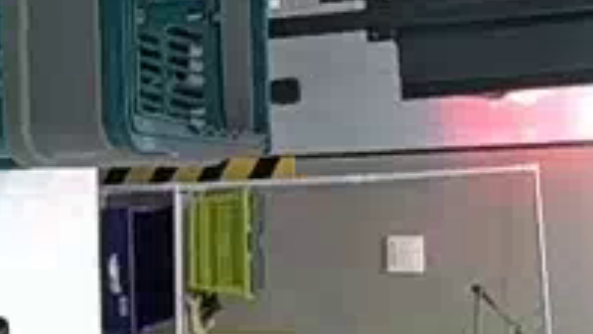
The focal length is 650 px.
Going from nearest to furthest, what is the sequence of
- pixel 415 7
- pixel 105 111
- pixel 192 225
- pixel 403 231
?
pixel 105 111, pixel 415 7, pixel 192 225, pixel 403 231

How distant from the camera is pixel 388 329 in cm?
225.5

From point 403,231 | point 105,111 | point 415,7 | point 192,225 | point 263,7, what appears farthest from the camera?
point 403,231

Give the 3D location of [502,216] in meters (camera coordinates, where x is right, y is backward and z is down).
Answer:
(0.692, -2.226, 0.165)

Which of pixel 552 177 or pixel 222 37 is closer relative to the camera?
pixel 222 37

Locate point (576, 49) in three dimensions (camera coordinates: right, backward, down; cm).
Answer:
(66.1, -155.0, -28.0)

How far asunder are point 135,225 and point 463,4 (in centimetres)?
115.1

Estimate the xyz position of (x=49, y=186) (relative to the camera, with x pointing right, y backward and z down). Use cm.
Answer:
(-26.8, -68.8, 2.1)

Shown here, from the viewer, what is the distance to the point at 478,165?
89.70 inches

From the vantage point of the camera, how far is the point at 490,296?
7.219ft

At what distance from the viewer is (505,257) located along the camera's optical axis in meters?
2.215

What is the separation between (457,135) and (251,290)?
2.903 ft

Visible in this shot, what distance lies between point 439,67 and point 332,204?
33.25 inches

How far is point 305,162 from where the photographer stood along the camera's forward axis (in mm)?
2357

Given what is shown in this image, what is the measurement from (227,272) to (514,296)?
0.961 m

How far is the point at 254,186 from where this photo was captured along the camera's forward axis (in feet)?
6.971

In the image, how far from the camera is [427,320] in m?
2.237

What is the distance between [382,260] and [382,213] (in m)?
0.165

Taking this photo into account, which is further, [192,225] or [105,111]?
[192,225]

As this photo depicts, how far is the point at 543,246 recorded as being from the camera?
6.715ft

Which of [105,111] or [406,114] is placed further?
[406,114]

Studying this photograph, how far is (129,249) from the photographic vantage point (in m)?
1.854
